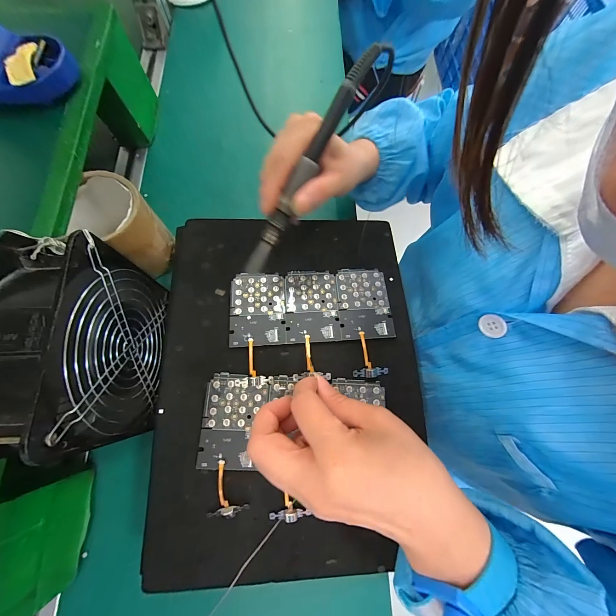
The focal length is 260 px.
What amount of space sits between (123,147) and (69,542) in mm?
473

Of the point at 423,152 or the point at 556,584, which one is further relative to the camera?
the point at 423,152

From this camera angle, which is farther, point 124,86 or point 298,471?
point 124,86

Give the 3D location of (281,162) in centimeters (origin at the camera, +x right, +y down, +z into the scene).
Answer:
(-2.1, -11.5, 20.7)

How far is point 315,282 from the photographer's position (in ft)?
0.934

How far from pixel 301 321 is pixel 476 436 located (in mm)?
185

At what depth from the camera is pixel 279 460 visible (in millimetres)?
149

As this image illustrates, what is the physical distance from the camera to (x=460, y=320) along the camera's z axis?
0.239 m

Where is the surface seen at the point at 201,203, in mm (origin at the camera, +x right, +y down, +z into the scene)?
(-229, -225, 563)

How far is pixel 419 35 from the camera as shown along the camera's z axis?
60.2 cm

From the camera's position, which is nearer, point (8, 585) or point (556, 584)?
point (556, 584)

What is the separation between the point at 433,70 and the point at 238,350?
1.663 metres

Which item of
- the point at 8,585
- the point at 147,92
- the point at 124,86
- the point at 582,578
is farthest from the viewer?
the point at 147,92

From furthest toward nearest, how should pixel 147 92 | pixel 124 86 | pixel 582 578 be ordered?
1. pixel 147 92
2. pixel 124 86
3. pixel 582 578

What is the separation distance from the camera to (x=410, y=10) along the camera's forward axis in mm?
559

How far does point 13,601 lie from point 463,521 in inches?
12.11

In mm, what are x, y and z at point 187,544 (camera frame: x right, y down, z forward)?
(-99, 195, 216)

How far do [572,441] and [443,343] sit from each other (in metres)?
0.116

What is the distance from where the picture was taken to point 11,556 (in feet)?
0.608

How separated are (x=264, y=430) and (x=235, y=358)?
0.107m

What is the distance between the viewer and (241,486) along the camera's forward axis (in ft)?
0.741

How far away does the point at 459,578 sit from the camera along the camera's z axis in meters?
0.143

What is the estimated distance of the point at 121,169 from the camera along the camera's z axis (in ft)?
1.339
